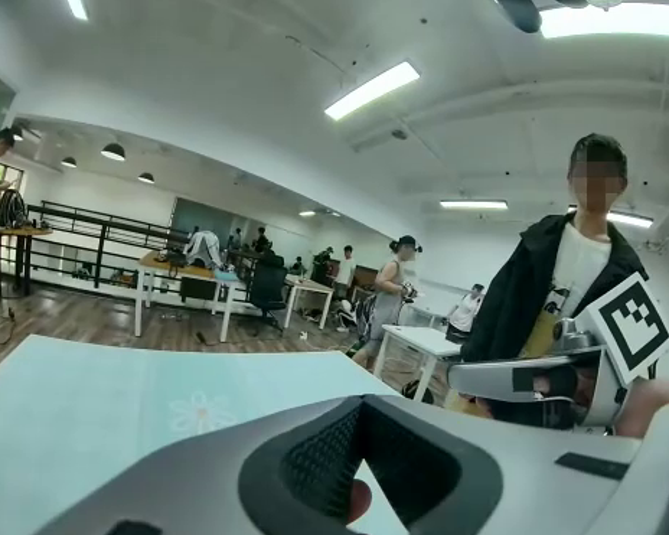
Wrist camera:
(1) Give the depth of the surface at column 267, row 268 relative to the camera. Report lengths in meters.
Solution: Depth: 3.050 meters.
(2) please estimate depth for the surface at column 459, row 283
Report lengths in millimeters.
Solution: Somewhere near 4144 millimeters.
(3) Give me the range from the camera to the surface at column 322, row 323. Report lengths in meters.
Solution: 3.523 meters, roughly.
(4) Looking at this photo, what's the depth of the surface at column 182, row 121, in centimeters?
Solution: Somewhere near 223.8 centimeters.
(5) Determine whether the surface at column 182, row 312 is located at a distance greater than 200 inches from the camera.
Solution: No.
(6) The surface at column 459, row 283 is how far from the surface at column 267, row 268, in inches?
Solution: About 147.8 inches.
